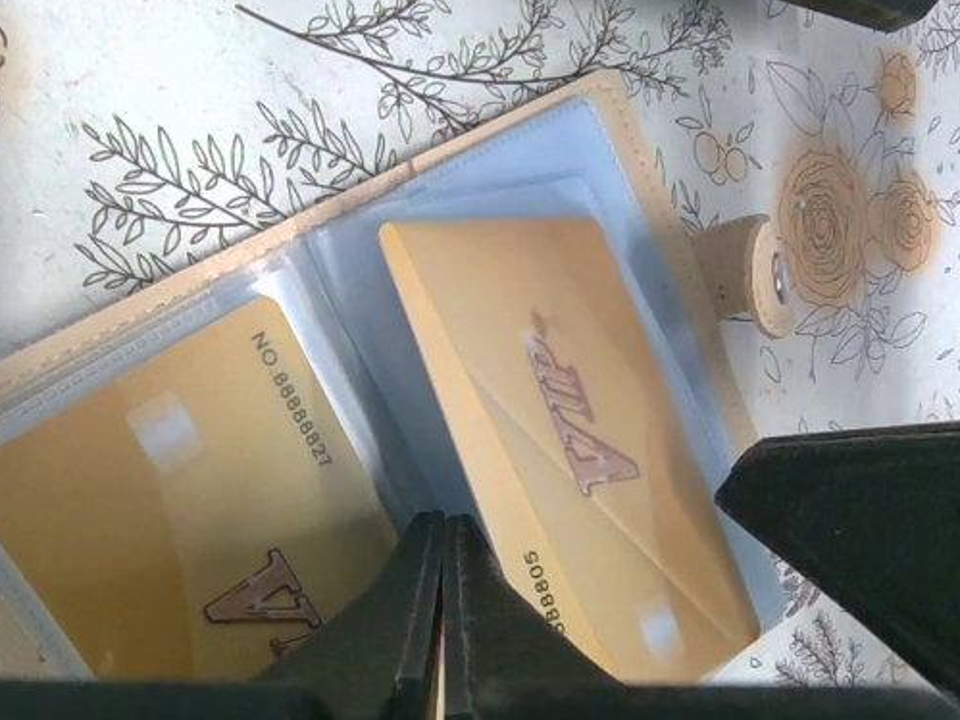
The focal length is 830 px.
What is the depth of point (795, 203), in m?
0.212
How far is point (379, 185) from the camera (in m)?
0.147
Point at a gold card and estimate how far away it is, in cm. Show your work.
Pixel: (183, 513)
Opposite edges: (46, 605), (342, 434)
Apparent size = sqrt((342 - 46)**2 + (605 - 434)**2) = 342 px
True size ~ 4.9 cm
Depth = focal length * true size / apparent size = 830 * 4.9 / 342 = 11.9 cm
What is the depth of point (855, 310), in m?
0.227
